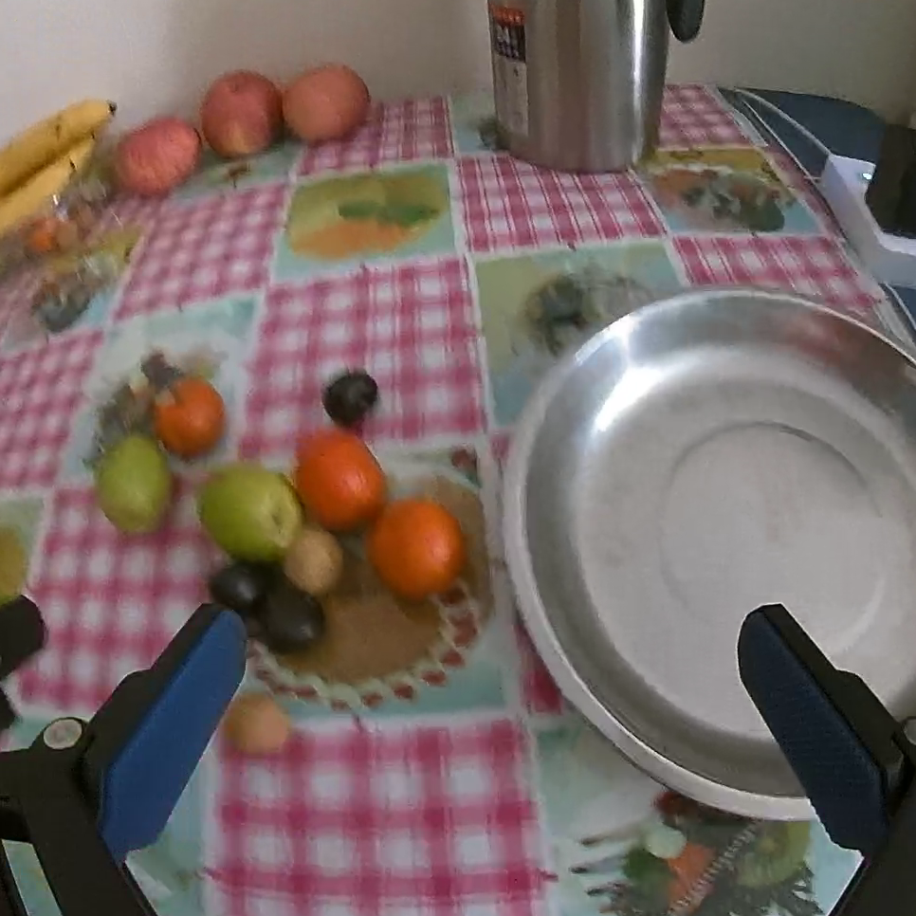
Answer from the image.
the small orange near (x=414, y=545), width
[m] Return JSON. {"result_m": 0.036}
What's the depth of the green fruit near (x=251, y=511) in this frame (m)? Return JSON. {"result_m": 0.210}
